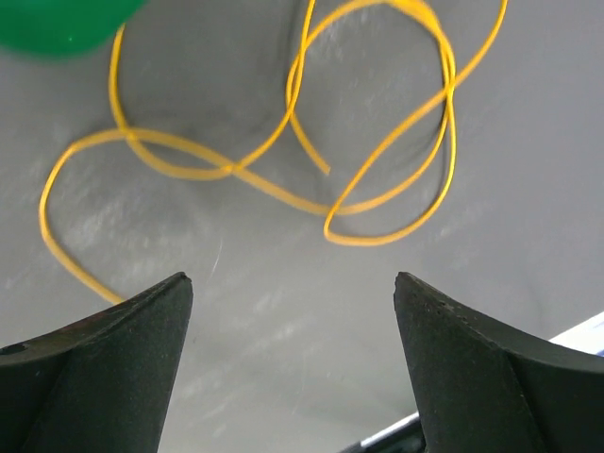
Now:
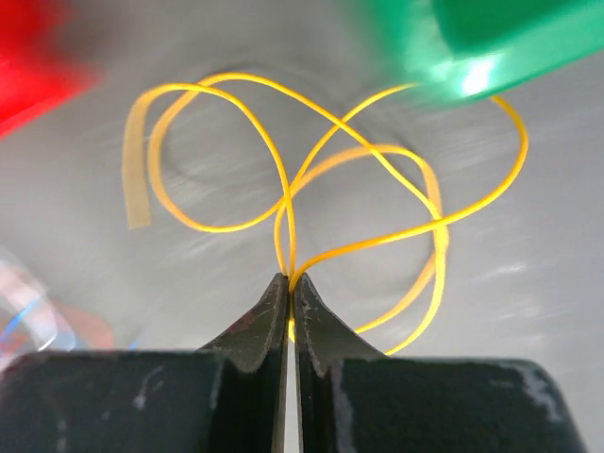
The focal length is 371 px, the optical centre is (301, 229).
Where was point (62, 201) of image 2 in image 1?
out of view
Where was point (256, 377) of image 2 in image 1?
on the gripper
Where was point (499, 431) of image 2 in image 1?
on the gripper
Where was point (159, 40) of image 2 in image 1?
out of view
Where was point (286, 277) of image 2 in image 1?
on the gripper
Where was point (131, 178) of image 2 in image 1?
out of view
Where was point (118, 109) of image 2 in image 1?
out of view
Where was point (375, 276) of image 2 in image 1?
[209, 264]
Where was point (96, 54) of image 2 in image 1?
out of view
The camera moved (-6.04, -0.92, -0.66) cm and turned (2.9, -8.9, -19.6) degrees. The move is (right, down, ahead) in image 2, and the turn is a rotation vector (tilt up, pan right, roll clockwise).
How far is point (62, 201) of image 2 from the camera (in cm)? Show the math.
Match in image 1: out of view, so can't triangulate
Estimated depth ~ 19.3 cm
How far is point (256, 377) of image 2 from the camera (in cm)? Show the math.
Match in image 1: it moves with the camera, so can't triangulate
Estimated depth ~ 4.1 cm
